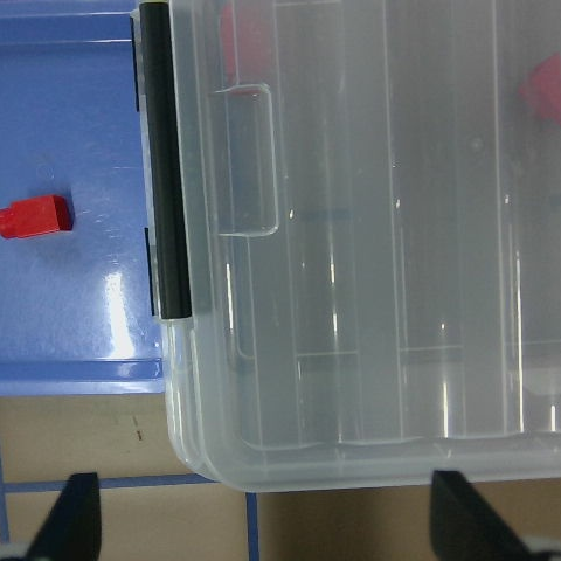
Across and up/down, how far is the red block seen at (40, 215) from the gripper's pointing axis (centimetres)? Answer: left by 17.0 cm, up by 8.2 cm
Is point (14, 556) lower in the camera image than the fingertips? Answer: yes
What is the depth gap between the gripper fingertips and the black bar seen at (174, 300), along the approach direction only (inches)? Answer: roughly 6.0 in
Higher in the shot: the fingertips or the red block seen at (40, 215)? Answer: the red block seen at (40, 215)
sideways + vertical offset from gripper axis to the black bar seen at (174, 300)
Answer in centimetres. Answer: left by 4.2 cm, up by 3.1 cm
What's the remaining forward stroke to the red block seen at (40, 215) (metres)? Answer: roughly 0.306 m
